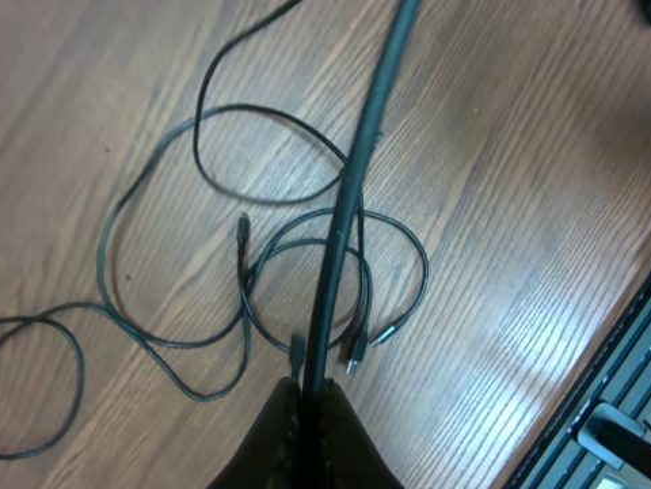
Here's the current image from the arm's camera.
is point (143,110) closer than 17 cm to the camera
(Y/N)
N.

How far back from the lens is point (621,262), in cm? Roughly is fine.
43 cm.

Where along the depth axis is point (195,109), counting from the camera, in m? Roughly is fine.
0.41 m.

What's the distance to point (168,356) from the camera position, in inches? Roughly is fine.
16 in.

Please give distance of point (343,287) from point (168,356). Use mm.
177 mm.

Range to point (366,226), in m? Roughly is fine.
0.42 m.

